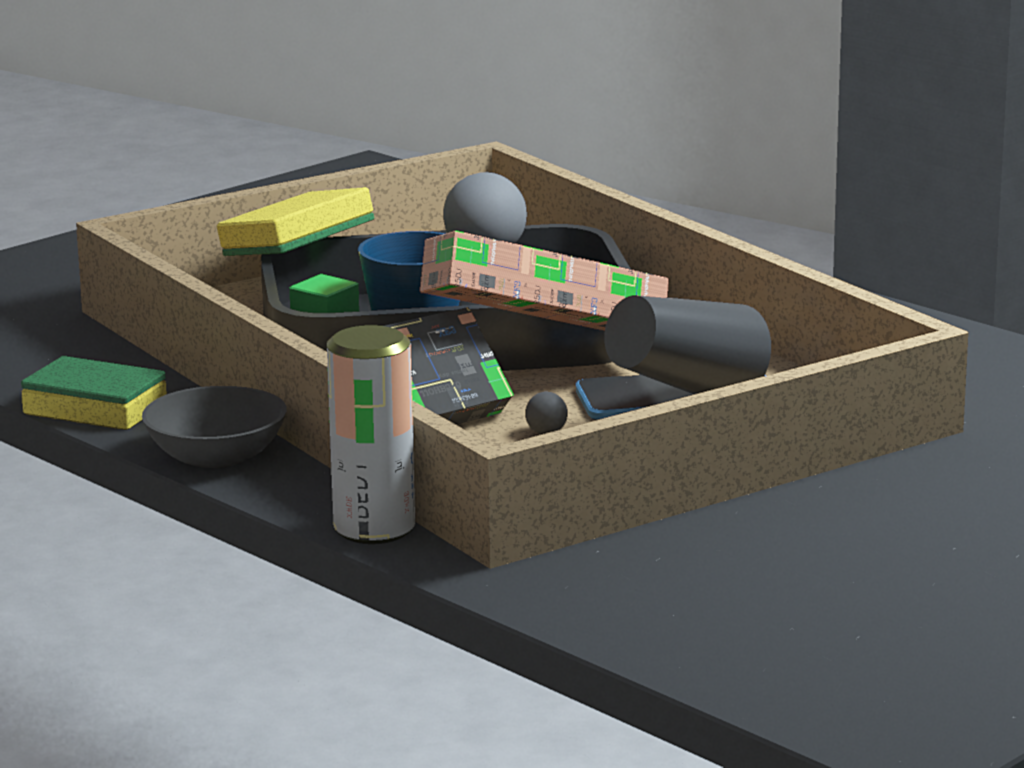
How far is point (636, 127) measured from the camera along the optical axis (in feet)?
16.09

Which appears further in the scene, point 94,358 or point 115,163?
point 115,163

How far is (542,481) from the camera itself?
172.0 cm

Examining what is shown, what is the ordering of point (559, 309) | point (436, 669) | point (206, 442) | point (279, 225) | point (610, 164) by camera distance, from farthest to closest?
point (610, 164) → point (436, 669) → point (279, 225) → point (559, 309) → point (206, 442)

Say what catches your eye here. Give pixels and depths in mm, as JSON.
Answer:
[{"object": "bowl", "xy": [214, 424], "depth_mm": 1925}]

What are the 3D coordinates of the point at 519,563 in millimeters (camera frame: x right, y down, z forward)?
(5, 114, 1724)

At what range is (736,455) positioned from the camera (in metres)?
1.81

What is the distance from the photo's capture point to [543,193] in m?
2.29

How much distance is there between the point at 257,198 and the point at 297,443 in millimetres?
379

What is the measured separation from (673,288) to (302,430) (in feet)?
1.30

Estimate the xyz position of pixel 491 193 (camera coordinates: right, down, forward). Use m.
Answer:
(-0.016, -0.150, 2.135)

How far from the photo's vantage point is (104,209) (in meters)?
4.91

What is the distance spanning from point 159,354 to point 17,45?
12.741 feet

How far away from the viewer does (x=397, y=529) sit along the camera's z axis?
1.75 meters

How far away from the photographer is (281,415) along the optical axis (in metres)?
1.88

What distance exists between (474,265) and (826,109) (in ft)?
9.23

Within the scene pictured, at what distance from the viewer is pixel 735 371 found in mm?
1905

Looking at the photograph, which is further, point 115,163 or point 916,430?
point 115,163
